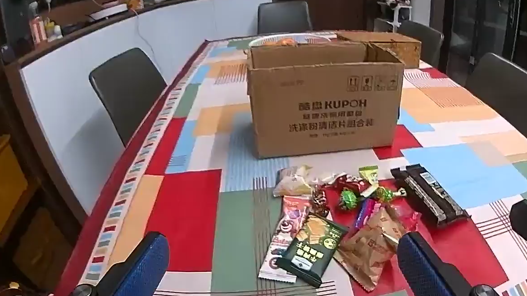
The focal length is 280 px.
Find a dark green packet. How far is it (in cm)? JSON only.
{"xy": [307, 256], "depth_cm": 27.7}
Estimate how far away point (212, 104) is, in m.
0.642
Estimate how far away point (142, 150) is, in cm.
49.3
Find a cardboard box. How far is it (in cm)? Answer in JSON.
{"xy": [335, 96], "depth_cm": 39.0}
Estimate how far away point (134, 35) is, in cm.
144.2
